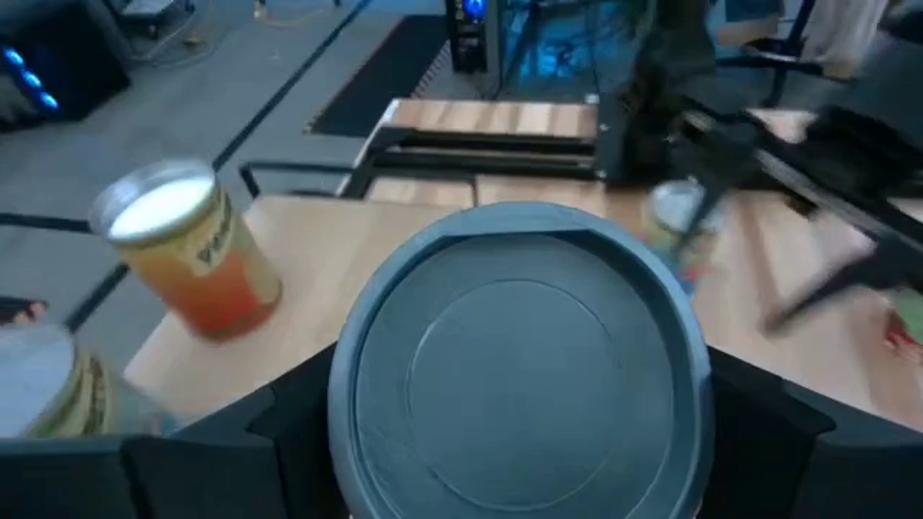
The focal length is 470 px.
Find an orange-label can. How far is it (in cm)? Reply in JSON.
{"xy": [191, 257], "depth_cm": 25.5}
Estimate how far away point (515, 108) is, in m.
0.720
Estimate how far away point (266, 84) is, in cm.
274.0
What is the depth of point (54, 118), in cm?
269.7
